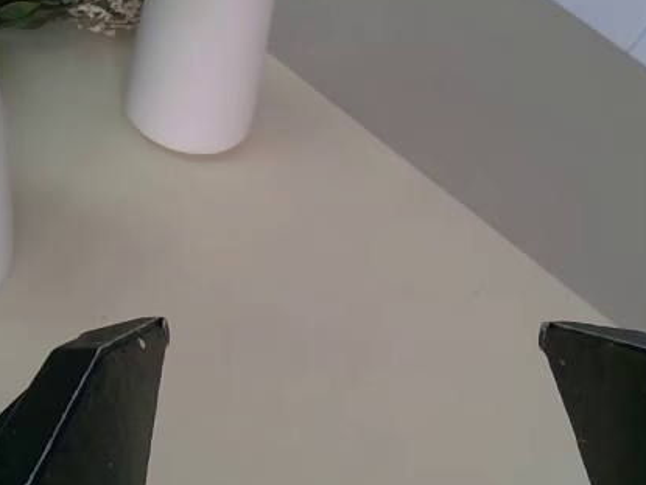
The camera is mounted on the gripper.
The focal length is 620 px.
The camera sees the point at (122, 150) at a depth of thirty-seven centimetres.
The distance between the lens and the point at (115, 369) is eight centimetres.
The point at (397, 261) sits forty centimetres from the camera.
Relative to the camera, the point at (596, 196) is deeper than the point at (528, 254) by eight centimetres.
The depth of the point at (218, 123) is thirty-eight centimetres.
